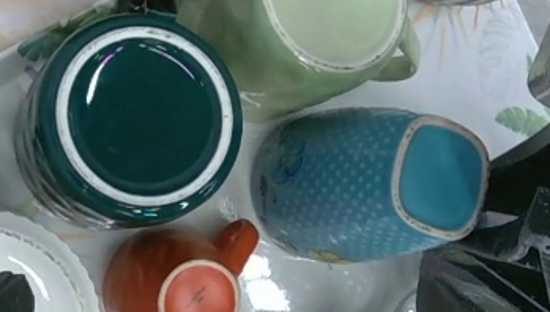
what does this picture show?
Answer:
several colorful mugs and cups turned over with their bases showing, on a light surface with a leafy print.
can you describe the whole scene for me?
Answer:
a dark green mug, a pale green one, a small orange-red cup and a blue dotted one are grouped together with their bottoms showing. a white dish with a wavy rim is partly visible at the lower left, and black gripper parts come in from the right.
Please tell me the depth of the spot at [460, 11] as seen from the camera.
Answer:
445 mm, roughly.
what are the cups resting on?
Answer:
a shiny white surface with a leaf pattern.
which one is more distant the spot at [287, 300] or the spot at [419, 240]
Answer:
Looks like the spot at [287, 300].
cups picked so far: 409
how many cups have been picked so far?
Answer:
409 cups
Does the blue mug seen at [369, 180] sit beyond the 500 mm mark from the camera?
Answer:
No
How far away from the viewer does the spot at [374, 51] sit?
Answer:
About 302 mm.
